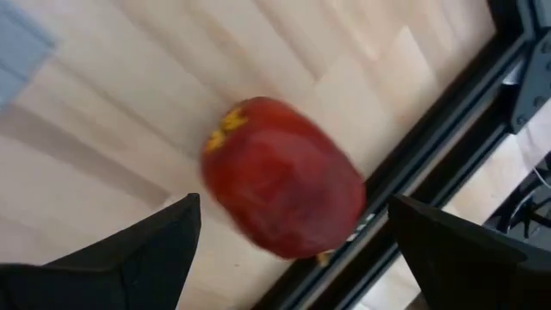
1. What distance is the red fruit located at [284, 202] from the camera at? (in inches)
Its depth is about 5.1 in.
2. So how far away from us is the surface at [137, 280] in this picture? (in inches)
Around 2.5 in.
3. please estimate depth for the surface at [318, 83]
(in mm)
The camera is 183 mm from the surface at [318, 83].
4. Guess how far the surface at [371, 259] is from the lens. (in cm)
Somewhere near 25.0 cm.
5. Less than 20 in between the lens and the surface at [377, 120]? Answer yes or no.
yes
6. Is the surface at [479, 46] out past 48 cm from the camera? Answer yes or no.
no
